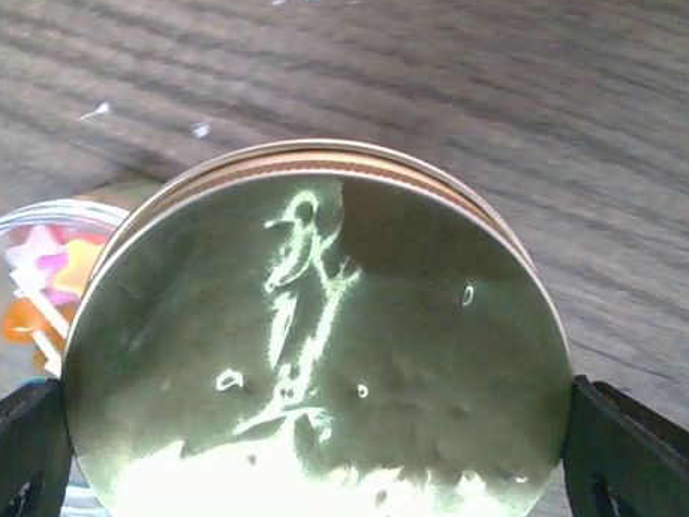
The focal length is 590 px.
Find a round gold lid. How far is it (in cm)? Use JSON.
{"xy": [316, 357], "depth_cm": 8.8}
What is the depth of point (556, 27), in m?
0.18
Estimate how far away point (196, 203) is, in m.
0.08
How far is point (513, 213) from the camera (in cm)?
18.7
